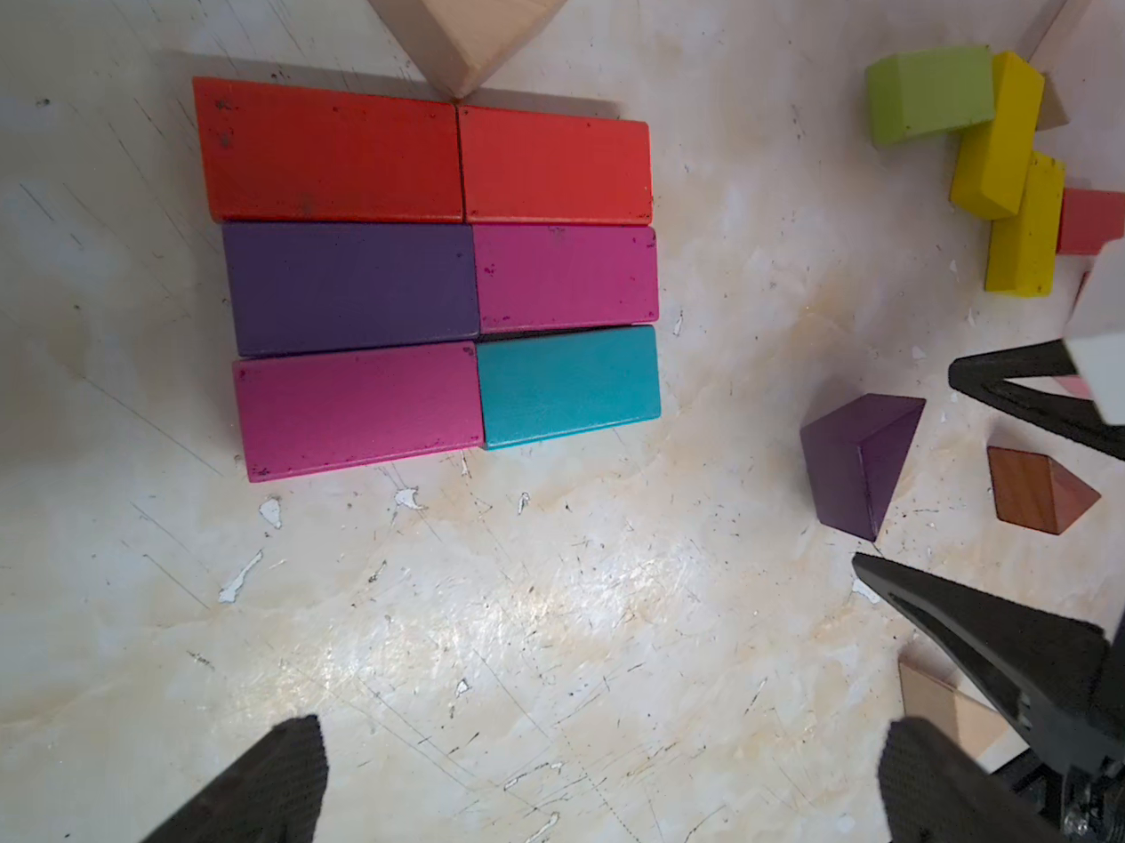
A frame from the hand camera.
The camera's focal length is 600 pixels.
Input: How broad is the magenta block at column 342, row 409 (cm)? Answer in JSON.
Output: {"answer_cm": 2.8}
Input: Camera-wise, the magenta block at column 342, row 409 or the teal block at column 562, row 383, which is closer? Answer in JSON.
Output: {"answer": "magenta block"}
Input: Depth of the purple triangle from the viewer (cm)? Answer in JSON.
Output: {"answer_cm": 22.8}
